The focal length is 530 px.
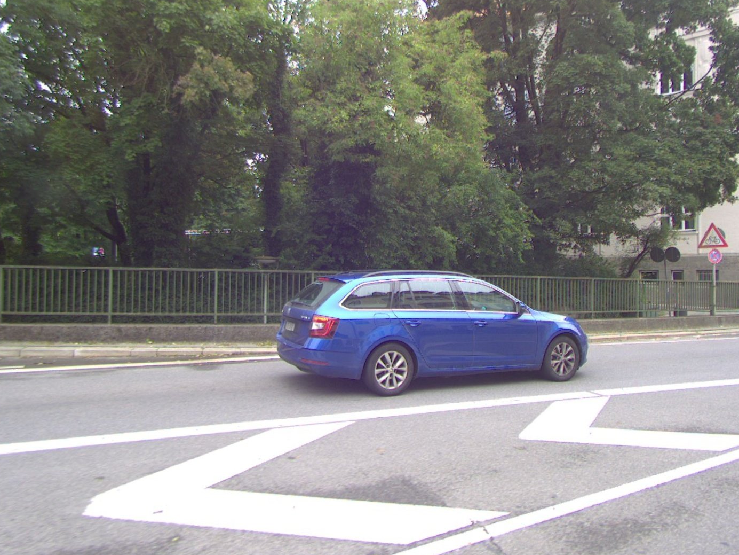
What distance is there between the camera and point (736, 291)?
17.5 m

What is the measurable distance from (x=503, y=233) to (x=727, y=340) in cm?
693

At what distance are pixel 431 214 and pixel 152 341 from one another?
11252mm

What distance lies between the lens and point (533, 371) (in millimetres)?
7262

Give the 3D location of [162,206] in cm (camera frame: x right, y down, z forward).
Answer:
(-595, -193, 1469)

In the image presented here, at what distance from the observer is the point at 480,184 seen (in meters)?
17.7

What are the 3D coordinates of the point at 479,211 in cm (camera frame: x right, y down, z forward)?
(379, -219, 1846)

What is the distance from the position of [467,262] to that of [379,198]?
4.72 m

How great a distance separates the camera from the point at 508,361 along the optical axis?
7040mm

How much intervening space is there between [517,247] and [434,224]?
5.34m

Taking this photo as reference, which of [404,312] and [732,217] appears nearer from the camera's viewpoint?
[404,312]

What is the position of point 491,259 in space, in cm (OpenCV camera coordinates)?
(459, -64, 2019)

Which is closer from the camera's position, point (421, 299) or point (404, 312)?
point (404, 312)

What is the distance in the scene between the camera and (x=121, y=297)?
49.7 feet

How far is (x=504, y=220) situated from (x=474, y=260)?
2.10 meters

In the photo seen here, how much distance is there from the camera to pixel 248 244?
1869 cm

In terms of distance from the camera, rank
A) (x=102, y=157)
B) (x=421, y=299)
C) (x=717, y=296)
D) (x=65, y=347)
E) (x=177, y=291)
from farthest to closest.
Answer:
1. (x=717, y=296)
2. (x=177, y=291)
3. (x=102, y=157)
4. (x=65, y=347)
5. (x=421, y=299)

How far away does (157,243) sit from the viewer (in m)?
15.2

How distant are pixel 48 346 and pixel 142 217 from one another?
6930mm

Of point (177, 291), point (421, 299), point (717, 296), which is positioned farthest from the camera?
point (717, 296)

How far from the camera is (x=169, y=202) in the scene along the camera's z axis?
14.9 metres

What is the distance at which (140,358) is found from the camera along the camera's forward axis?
8.43 m

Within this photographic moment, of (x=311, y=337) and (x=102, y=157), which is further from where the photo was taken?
(x=102, y=157)
